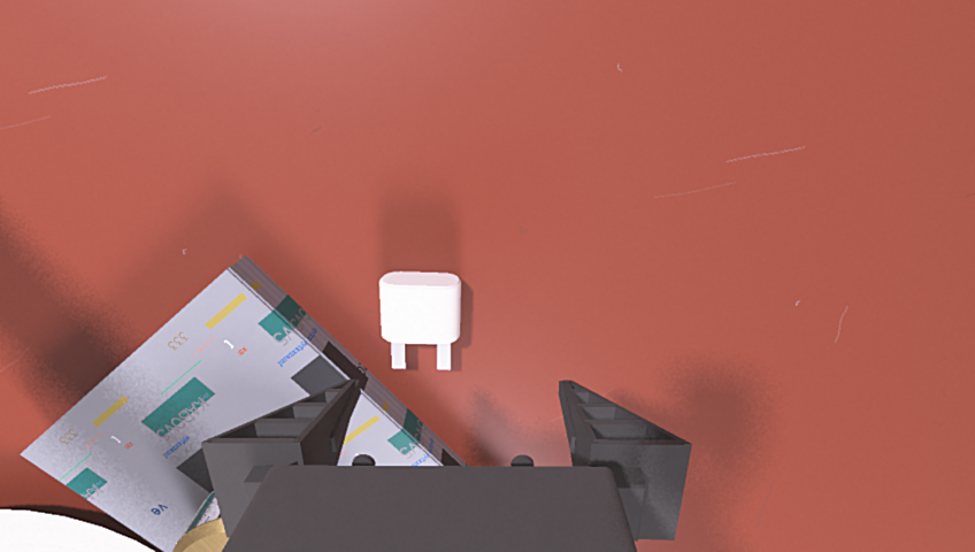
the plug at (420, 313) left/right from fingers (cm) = 2.2 left
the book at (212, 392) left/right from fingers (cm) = 12.5 left
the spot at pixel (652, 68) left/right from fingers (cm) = 7.6 right
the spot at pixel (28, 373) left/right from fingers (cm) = 22.8 left
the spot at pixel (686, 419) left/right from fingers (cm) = 11.7 right
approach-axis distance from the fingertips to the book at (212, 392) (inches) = 2.6
